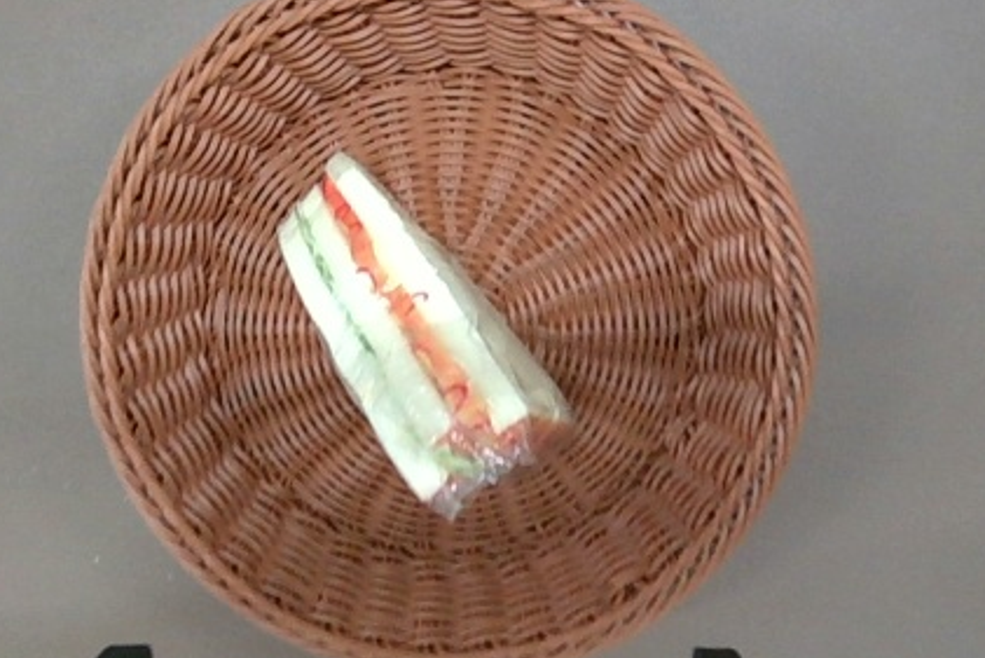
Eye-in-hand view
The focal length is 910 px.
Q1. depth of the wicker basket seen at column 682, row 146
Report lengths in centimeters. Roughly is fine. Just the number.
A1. 36

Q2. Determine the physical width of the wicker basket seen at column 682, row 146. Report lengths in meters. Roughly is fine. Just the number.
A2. 0.29

